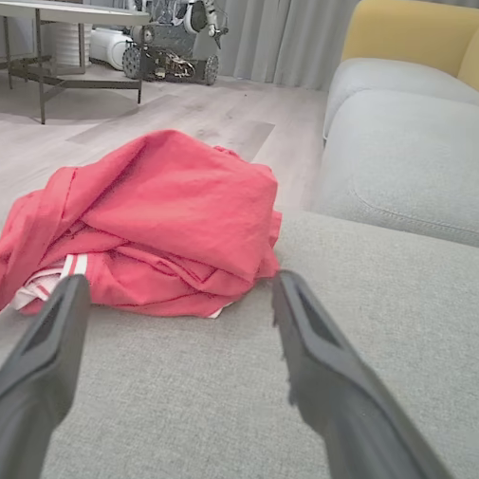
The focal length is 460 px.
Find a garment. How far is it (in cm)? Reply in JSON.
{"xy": [150, 221], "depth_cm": 33.1}
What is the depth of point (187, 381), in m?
0.28
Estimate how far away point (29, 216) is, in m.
0.32
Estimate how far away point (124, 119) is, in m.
2.25
